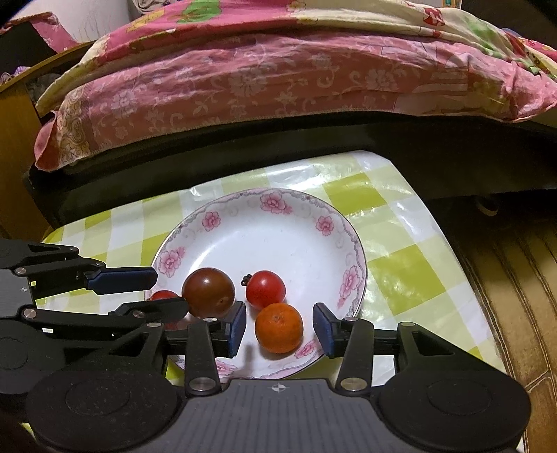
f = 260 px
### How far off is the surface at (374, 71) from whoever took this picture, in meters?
0.24 meters

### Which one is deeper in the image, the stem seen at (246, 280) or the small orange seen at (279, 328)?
the stem

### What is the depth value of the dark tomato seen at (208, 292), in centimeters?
18 centimeters

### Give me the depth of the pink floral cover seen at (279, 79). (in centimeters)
25 centimeters

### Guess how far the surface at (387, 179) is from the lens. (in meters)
0.27 meters

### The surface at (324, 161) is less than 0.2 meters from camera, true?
no

